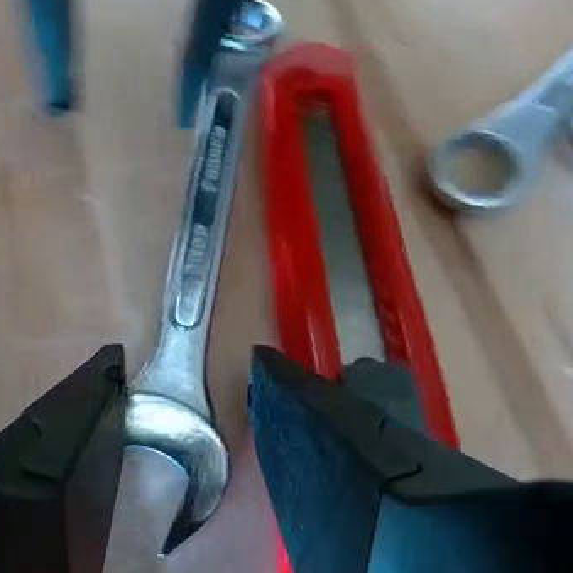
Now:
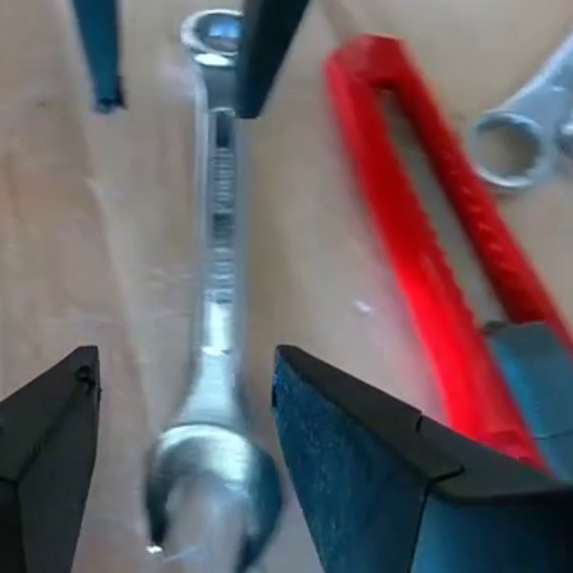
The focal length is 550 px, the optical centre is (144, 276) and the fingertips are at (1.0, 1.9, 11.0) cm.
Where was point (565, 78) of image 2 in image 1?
[555, 97]
